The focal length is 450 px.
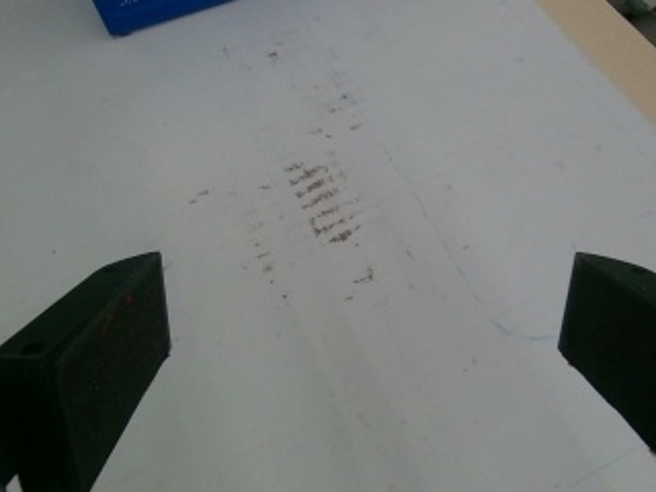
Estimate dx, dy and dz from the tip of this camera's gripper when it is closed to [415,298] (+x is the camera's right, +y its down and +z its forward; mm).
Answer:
(49, 28, 178)

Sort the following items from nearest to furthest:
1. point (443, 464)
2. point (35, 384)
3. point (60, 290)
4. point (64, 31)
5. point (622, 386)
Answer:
point (35, 384) → point (622, 386) → point (443, 464) → point (60, 290) → point (64, 31)

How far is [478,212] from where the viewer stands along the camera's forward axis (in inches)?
12.53

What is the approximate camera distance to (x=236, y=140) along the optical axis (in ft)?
1.121

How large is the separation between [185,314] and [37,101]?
229 millimetres

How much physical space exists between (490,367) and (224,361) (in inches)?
6.41

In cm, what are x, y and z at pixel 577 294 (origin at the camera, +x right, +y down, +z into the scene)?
(5.2, 1.0, 9.3)

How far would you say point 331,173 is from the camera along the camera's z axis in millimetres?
329

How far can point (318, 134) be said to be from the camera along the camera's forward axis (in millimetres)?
344

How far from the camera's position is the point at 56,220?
1.022 ft

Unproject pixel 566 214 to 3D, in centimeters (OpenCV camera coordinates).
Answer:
(17.0, -2.3, 31.9)

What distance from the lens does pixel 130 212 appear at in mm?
315

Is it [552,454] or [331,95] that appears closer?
[552,454]

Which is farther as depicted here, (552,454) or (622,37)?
(622,37)

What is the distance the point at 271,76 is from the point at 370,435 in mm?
283

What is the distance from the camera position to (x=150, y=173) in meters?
0.329

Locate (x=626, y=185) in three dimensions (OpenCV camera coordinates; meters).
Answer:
(0.220, -0.045, 0.330)

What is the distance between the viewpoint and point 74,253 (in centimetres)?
30.1

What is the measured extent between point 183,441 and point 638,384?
23.9cm

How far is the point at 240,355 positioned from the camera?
274 mm

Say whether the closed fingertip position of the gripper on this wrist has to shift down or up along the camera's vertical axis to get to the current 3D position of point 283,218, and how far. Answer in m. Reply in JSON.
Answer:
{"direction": "up", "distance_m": 0.026}

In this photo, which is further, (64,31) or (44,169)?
(64,31)

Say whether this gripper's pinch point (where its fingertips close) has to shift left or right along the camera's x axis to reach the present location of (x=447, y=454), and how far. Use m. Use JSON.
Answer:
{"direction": "right", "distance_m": 0.061}

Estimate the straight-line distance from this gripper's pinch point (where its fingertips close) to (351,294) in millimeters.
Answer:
181

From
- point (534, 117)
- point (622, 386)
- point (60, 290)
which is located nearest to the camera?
point (622, 386)

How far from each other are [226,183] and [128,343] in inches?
10.19

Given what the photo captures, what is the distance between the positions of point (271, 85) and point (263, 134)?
51 millimetres
